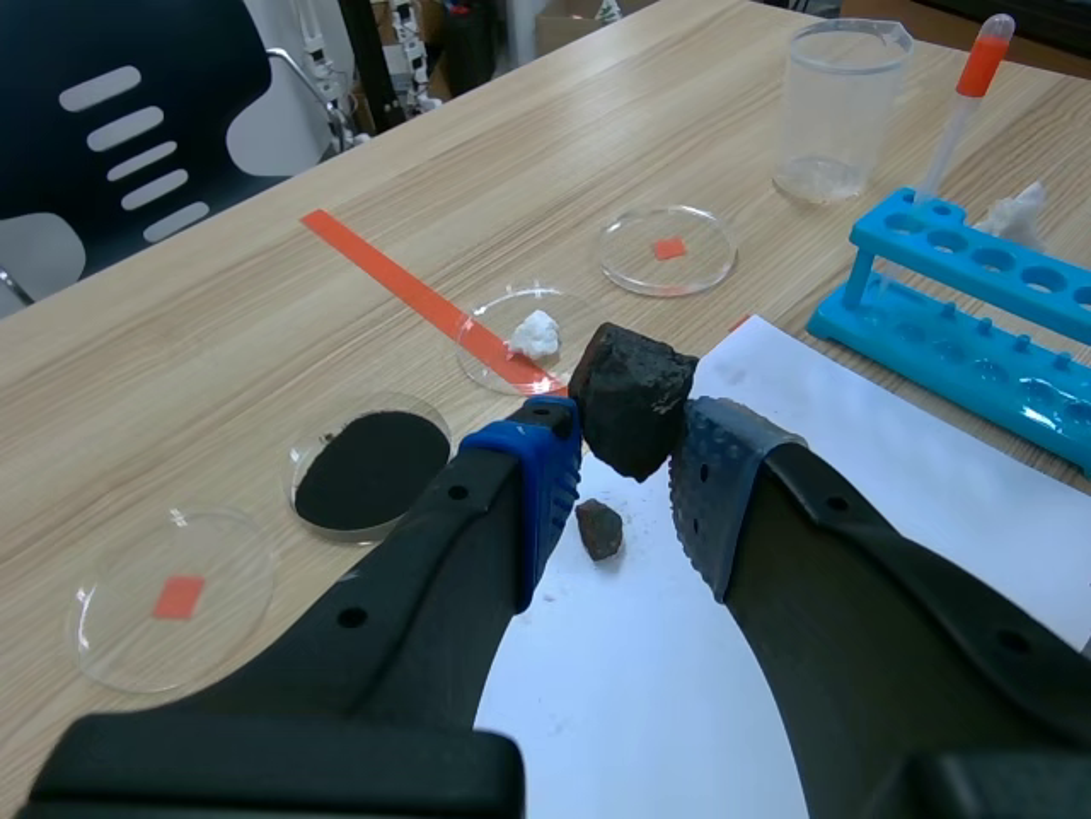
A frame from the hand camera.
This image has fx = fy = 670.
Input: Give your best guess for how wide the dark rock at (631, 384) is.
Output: About 2.5 centimeters, judging by the image.
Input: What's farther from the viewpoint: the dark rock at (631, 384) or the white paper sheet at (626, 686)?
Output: The white paper sheet is the farther one.
